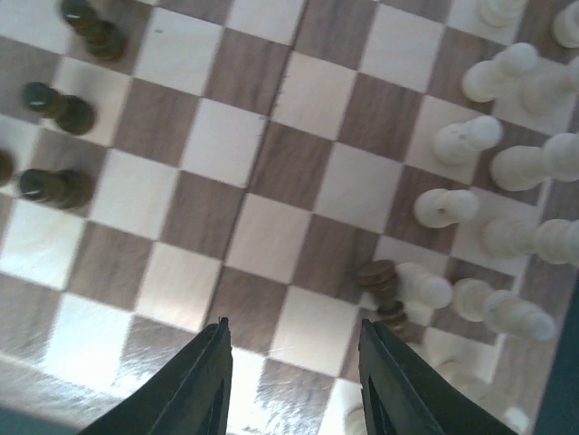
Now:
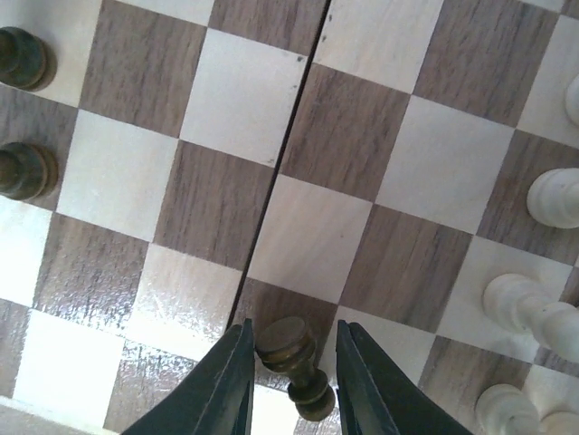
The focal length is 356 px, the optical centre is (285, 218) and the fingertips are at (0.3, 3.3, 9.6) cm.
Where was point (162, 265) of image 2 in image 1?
[163, 257]
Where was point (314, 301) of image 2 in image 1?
[272, 283]
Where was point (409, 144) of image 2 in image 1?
[334, 173]
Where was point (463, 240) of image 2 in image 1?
[374, 238]
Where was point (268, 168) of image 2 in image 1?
[240, 188]
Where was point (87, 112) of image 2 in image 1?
[116, 150]
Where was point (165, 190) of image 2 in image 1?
[168, 204]
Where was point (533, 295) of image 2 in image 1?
[424, 276]
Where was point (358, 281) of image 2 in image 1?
[303, 268]
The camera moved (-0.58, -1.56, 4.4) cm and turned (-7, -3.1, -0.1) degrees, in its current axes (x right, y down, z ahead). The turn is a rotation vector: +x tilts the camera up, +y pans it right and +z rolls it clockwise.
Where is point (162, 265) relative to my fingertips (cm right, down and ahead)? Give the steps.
Same point in image 1: (163, 257)
Lens distortion: small
With the camera's turn undone = (163, 257) rotated by (7, 3.1, 0.1) degrees = (185, 213)
Disparity in y = 213 - 265 = -52 px
Pixels from centre = 213 - 218 = -5 px
Depth = (focal length * move down - pixels from centre * move ahead) / disparity = (356 * (-1.56) - (-5) * 4.4) / (-52) = (-555.36 - (-22)) / (-52) = -533.36 / (-52) = 10.3 cm
Right of the camera = (x - centre x) * depth / focal length = (162 - 285) * 10.3 / 356 = -3.6 cm
Down from the camera = (y - centre y) * depth / focal length = (265 - 218) * 10.3 / 356 = 1.4 cm
From the fingertips = (right, down, depth) - fingertips = (-3.6, 1.4, 10.3) - (0.3, 3.3, 9.6) = (-3.9, -1.9, 0.7) cm
Is that point where the fingertips would close? maybe
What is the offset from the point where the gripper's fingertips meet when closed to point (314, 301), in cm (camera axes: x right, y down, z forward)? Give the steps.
Same point in image 1: (272, 283)
Lens distortion: small
With the camera's turn undone = (272, 283) rotated by (7, 3.1, 0.1) degrees = (291, 239)
Disparity in y = 239 - 301 = -62 px
Pixels from centre = 239 - 218 = 21 px
Depth = (focal length * move down - pixels from centre * move ahead) / disparity = (356 * (-1.56) - 21 * 4.4) / (-62) = (-555.36 - 92.4) / (-62) = -647.76 / (-62) = 10.4 cm
Right of the camera = (x - centre x) * depth / focal length = (314 - 285) * 10.4 / 356 = 0.8 cm
Down from the camera = (y - centre y) * depth / focal length = (301 - 218) * 10.4 / 356 = 2.4 cm
From the fingertips = (right, down, depth) - fingertips = (0.8, 2.4, 10.4) - (0.3, 3.3, 9.6) = (0.5, -0.9, 0.8) cm
Is that point where the fingertips would close? maybe
